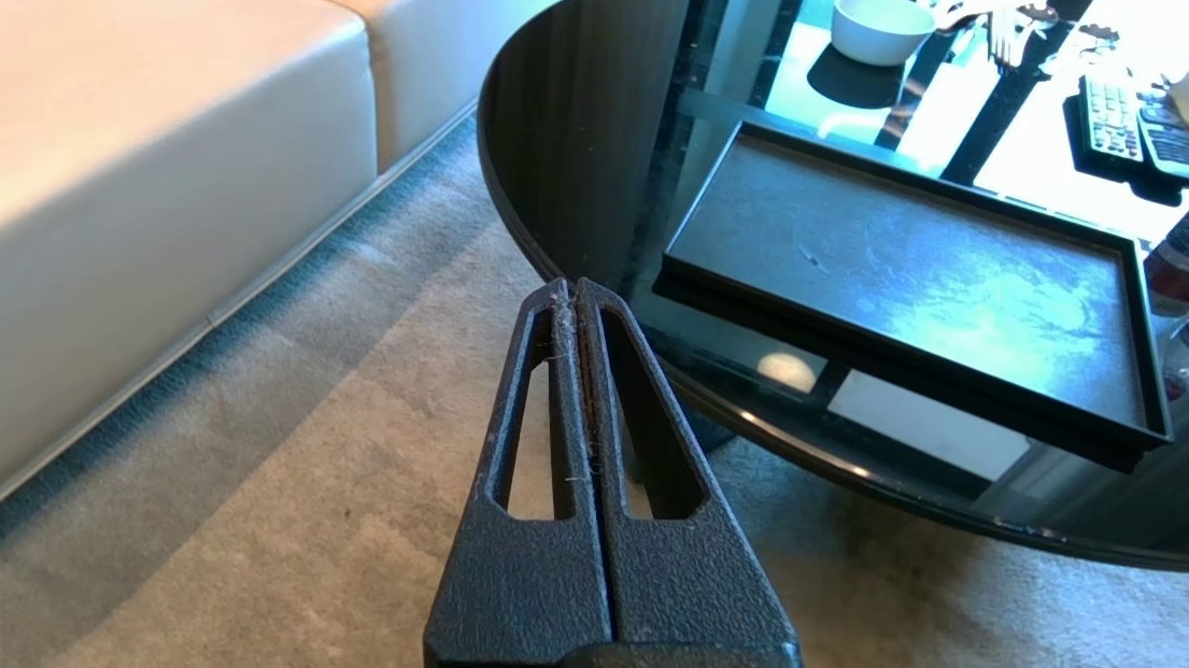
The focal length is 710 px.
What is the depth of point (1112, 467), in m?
0.456
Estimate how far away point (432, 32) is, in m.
1.090
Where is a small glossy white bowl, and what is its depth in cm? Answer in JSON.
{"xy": [881, 23], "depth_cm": 86.7}
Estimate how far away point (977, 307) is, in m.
0.545
